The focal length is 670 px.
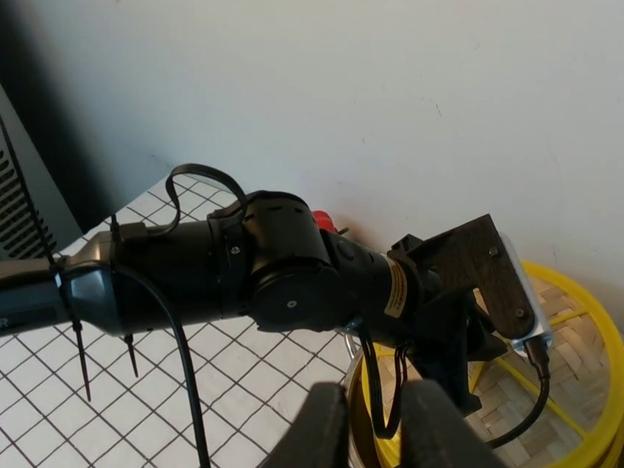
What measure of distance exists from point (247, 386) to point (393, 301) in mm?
352

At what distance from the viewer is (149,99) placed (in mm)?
1007

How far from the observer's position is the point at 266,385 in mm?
731

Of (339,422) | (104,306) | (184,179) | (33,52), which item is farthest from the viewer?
(33,52)

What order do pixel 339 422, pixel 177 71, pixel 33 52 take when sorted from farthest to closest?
1. pixel 33 52
2. pixel 177 71
3. pixel 339 422

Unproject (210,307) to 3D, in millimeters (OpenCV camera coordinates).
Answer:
(-56, 42, 376)

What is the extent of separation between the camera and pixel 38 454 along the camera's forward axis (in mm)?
713

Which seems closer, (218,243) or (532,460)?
(218,243)

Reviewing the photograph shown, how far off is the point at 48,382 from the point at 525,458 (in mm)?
545

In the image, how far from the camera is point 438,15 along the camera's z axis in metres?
0.591

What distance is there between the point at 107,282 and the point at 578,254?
1.563ft

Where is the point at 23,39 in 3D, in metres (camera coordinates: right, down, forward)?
(-0.474, -0.320, 1.146)

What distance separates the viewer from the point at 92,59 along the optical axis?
1.040 m

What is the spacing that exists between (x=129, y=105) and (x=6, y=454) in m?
0.549

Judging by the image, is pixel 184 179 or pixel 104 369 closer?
pixel 104 369

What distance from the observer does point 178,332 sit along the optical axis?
1.189 ft

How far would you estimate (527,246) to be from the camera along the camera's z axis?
2.259 feet

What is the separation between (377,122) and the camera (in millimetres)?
722

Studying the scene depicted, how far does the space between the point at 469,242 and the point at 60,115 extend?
0.989m

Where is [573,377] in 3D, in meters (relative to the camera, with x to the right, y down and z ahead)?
(0.226, 0.124, 0.563)

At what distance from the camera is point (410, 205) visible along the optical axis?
2.519 ft

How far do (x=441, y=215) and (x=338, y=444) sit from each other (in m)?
0.670

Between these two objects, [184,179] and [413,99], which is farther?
[184,179]
